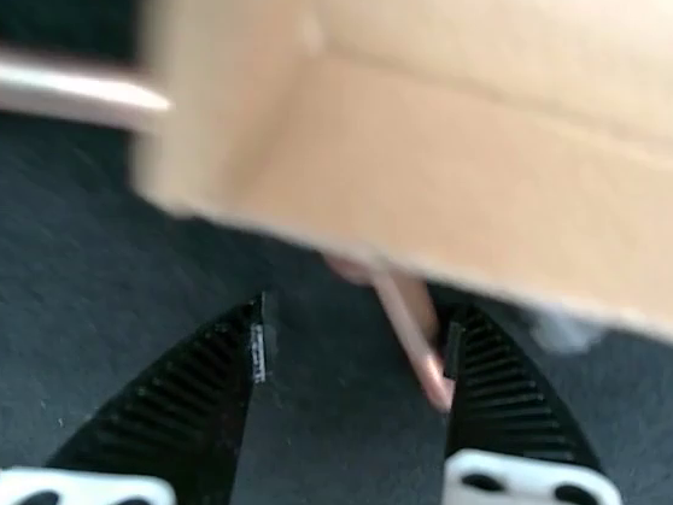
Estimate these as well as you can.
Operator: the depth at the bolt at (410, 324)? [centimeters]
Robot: around 12.1 centimeters
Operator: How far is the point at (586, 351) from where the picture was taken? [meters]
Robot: around 0.132 meters
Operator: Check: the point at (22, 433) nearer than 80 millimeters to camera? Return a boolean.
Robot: false
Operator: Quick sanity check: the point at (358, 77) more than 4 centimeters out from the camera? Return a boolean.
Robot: true
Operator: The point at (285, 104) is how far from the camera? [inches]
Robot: around 3.2 inches
